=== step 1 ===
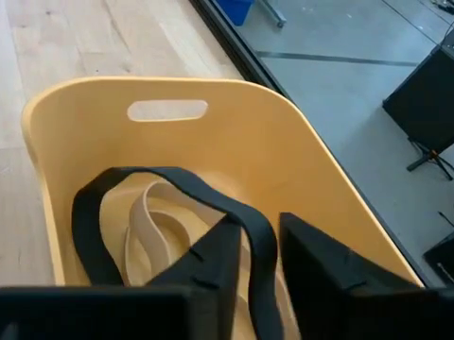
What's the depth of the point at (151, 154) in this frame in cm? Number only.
19
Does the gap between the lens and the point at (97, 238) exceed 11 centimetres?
Yes
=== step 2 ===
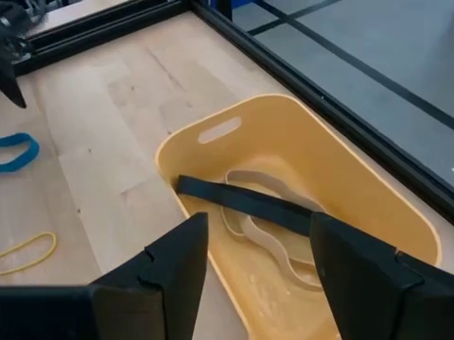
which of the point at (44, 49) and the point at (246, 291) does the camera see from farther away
point at (44, 49)
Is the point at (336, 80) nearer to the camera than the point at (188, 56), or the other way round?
point at (188, 56)
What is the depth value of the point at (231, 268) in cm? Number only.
27
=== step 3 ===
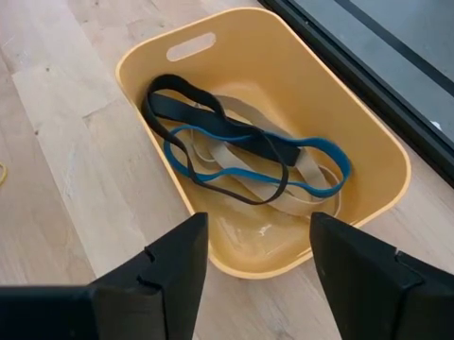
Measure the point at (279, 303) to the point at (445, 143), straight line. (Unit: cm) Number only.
20
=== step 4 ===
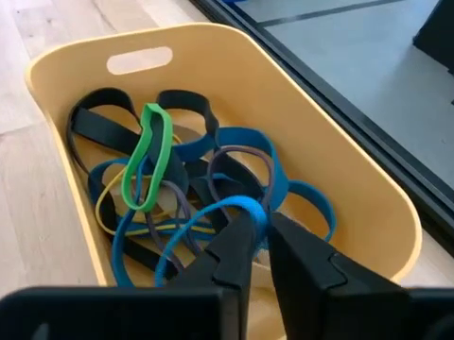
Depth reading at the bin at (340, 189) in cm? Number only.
17
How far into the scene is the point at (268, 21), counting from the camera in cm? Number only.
218
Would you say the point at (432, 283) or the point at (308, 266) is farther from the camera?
point at (432, 283)
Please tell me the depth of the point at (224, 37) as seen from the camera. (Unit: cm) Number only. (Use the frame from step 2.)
50
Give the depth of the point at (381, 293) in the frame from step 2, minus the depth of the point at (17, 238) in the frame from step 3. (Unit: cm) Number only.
-19
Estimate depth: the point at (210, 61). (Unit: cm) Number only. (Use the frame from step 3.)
28
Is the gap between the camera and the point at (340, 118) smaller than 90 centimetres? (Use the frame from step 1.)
No
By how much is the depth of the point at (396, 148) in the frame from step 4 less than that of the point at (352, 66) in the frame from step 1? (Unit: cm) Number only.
112
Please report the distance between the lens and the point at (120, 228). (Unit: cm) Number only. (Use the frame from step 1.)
18
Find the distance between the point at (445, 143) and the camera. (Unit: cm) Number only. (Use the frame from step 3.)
27
